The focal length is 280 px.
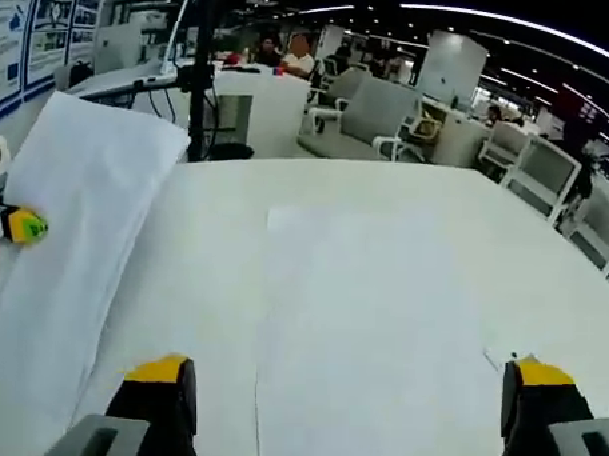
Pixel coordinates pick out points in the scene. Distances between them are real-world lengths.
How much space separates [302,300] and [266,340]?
0.056 m

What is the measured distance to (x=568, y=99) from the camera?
56.38 inches

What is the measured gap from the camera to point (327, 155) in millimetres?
1592

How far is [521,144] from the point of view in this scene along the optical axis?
238.7 cm

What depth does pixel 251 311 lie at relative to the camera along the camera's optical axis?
0.235 metres

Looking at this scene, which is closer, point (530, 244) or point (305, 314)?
point (305, 314)

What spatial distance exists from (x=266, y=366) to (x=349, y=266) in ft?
0.493

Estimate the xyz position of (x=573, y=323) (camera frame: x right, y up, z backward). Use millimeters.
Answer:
(408, -148, -263)

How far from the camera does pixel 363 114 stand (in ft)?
5.961

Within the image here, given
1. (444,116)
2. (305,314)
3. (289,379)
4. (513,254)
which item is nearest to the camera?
(289,379)

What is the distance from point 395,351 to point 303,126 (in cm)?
188.1

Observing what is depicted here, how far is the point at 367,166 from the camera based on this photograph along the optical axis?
0.579 m

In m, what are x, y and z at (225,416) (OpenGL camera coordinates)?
(-0.060, -0.126, -0.155)

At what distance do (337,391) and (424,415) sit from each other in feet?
0.240

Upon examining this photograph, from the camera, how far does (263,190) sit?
0.413 metres

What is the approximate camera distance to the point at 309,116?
1.845m

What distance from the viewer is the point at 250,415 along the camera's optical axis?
160mm

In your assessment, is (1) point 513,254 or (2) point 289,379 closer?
(2) point 289,379

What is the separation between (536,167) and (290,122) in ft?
5.889

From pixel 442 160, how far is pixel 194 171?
11.169ft

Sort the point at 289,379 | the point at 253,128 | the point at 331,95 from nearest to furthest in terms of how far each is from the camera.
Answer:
the point at 289,379 < the point at 253,128 < the point at 331,95

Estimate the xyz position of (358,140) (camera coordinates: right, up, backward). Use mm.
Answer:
(370, 626, -1903)

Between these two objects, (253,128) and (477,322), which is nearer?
(477,322)
